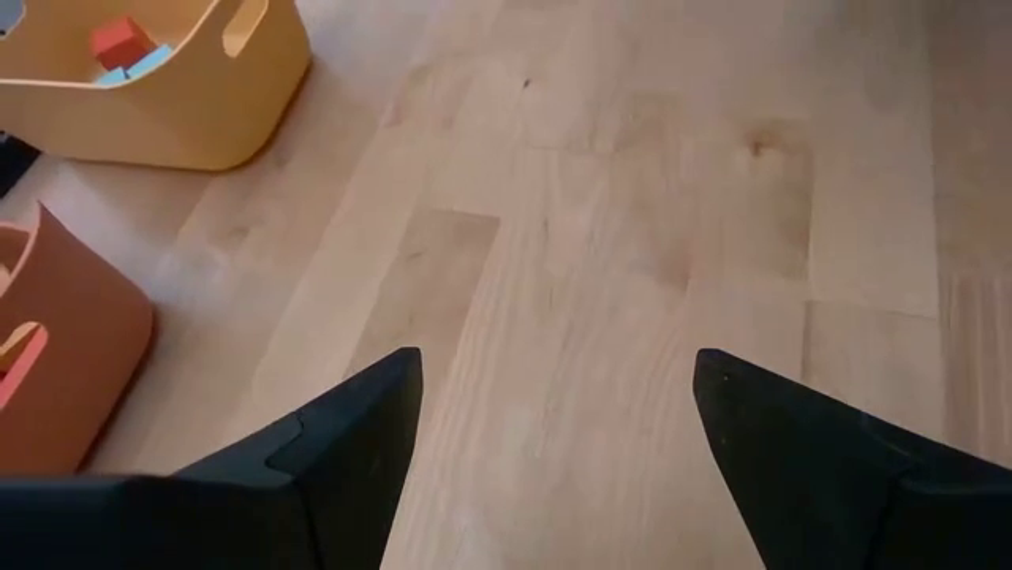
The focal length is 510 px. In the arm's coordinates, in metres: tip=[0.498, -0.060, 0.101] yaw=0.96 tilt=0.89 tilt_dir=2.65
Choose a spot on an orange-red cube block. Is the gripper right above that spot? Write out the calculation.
Orange-red cube block: pixel (120, 41)
Where the gripper would land: (576, 472)
Error right in the picture ≈ -0.287 m
Error up in the picture ≈ 0.277 m
Picture right, in the arm's axes = (cos(yaw), sin(yaw)) = (cos(0.96), sin(0.96)) = (0.574, 0.819)
Picture up, in the arm's axes = (-sin(yaw), cos(yaw)) = (-0.819, 0.574)
Move = error right × picture right + error up × picture up = -0.287 × (0.574, 0.819) + 0.277 × (-0.819, 0.574) = (-0.392, -0.076) m
Goal = tip + move = (0.498, -0.060) + (-0.392, -0.076) = (0.106, -0.136) m
Length of the move = √((-0.392)² + (-0.076)²) = 0.399 m
Lined up (within 0.02 m)? 0.399 ≥ 0.02, so no
